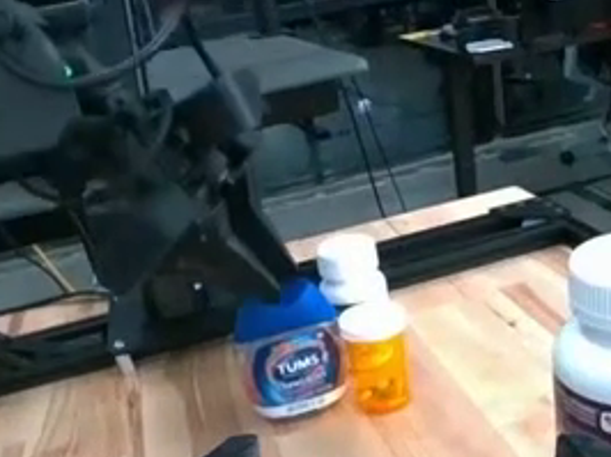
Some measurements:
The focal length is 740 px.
I'd like the real length of the translucent orange pill vial, please. I need it in millimetres. Leave out the unit. 73
How wide should I open the fingers to get around the blue-capped bottle? I need it in millimetres. Leave out the unit. 66
Estimate the translucent orange pill vial's real width, not how big it looks in the image. I need it in millimetres. Leave out the unit. 36
